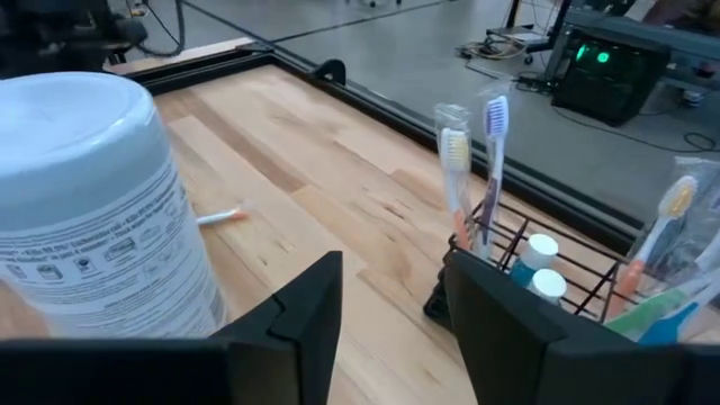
**Operator question: how far should I jog the arm left/right and up/down to center on the blue-bristled toothbrush @ (664, 332)? Reply in plain English.**
Move 17.2 cm to the right and 9.3 cm down.

**What's the distance from my viewpoint to the blue-bristled toothbrush @ (664, 332)? Reply in plain English.**
Close to 21.8 cm.

